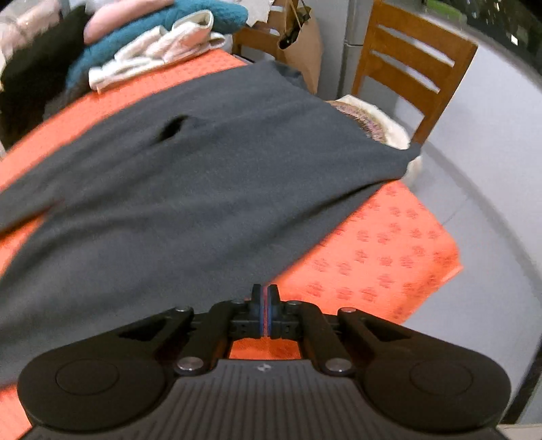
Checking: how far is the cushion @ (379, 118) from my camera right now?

About 81 centimetres.

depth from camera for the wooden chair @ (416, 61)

About 60 centimetres.

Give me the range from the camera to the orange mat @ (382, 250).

About 19 centimetres.

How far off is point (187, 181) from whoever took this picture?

About 22 centimetres.

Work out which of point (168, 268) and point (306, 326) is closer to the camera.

Point (306, 326).

